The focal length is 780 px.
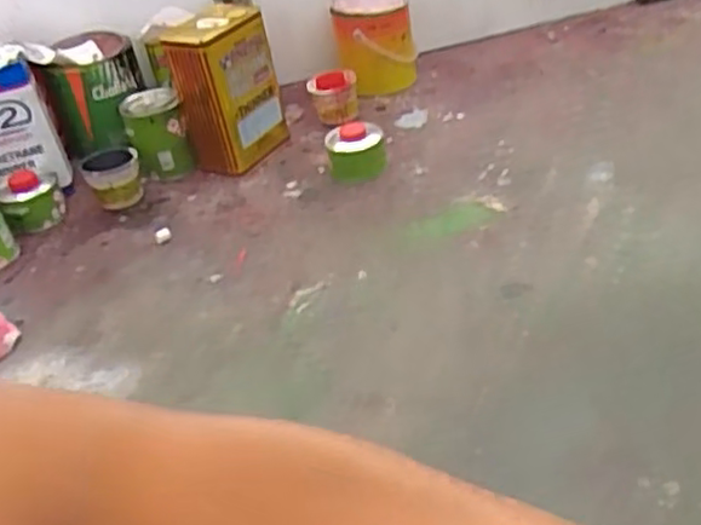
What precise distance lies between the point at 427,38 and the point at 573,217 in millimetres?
912

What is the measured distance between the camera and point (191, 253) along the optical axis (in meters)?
1.215

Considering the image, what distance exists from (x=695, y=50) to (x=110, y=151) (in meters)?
1.153

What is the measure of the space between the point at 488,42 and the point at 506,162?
0.567 m

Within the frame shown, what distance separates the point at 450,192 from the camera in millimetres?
1249

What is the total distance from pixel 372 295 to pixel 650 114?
0.658 meters

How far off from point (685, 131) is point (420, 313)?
24.20 inches

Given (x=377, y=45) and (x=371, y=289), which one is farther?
(x=377, y=45)

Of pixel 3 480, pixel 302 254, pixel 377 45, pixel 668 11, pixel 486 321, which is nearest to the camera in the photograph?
pixel 3 480

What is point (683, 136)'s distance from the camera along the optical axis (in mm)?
1257

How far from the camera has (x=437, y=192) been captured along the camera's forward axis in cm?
126.5

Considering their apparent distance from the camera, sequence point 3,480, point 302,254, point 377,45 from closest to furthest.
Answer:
point 3,480 → point 302,254 → point 377,45

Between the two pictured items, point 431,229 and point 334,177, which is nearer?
point 431,229

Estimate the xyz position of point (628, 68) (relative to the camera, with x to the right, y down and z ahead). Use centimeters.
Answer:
(55.9, -38.9, 152.8)

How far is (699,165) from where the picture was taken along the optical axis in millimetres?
1172

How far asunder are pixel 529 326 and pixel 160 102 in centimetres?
74.4

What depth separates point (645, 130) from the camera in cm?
129.0

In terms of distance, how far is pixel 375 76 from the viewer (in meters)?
1.544

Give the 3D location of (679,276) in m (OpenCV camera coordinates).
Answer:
(0.429, 0.018, 0.986)

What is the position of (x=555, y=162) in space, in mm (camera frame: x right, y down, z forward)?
(332, -161, 1242)

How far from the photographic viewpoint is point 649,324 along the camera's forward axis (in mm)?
941

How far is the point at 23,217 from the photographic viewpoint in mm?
1323

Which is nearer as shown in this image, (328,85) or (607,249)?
(607,249)
